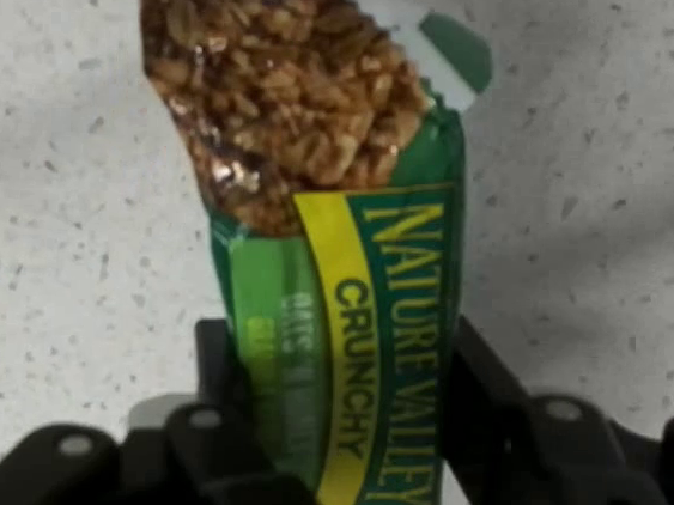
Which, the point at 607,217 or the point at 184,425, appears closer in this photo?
the point at 184,425

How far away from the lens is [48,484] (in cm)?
10.5

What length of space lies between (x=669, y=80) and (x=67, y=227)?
139 millimetres

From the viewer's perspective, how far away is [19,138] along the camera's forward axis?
0.193 metres

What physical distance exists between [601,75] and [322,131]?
0.314 feet

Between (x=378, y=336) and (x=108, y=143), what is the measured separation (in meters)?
0.085

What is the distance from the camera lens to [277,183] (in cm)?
13.8

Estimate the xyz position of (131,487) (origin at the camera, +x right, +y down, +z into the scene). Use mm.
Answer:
(-28, 32, 115)

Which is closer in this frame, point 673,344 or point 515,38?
point 515,38

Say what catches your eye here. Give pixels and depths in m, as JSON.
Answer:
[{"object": "green sachet", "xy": [323, 219], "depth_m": 0.140}]

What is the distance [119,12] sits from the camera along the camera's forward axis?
18.6 cm

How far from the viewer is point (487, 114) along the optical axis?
20.9cm

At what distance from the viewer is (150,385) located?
0.733ft

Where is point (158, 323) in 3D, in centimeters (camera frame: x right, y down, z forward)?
(-4.5, 1.8, 21.7)

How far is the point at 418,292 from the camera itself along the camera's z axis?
147mm

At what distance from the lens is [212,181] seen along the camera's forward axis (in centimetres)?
14.0

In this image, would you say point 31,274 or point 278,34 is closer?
point 278,34
